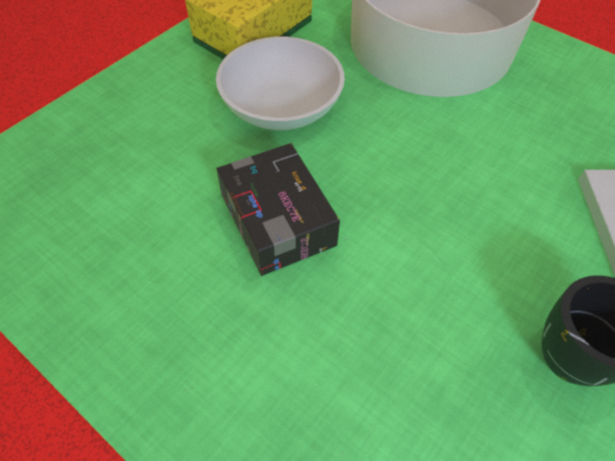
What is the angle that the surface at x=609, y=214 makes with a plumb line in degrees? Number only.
89
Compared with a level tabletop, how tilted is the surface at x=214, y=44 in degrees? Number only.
87
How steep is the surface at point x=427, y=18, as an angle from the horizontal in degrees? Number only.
0
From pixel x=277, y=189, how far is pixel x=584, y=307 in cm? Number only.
17.8
